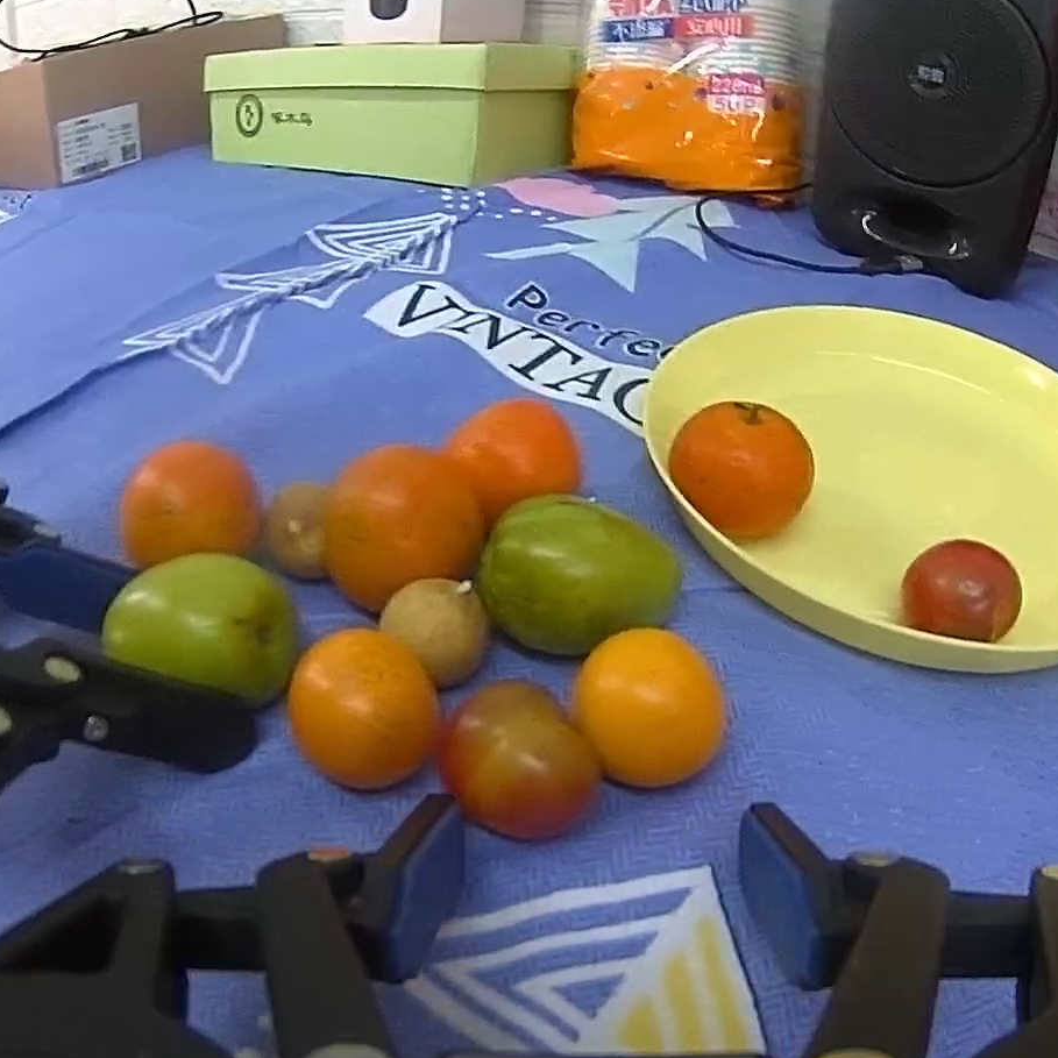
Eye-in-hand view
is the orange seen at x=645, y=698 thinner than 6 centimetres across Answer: yes
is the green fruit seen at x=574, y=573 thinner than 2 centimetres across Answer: no
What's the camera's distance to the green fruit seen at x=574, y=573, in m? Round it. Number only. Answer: 0.20
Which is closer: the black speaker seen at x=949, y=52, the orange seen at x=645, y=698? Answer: orange
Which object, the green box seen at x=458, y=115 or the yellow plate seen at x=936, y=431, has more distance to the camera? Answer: green box
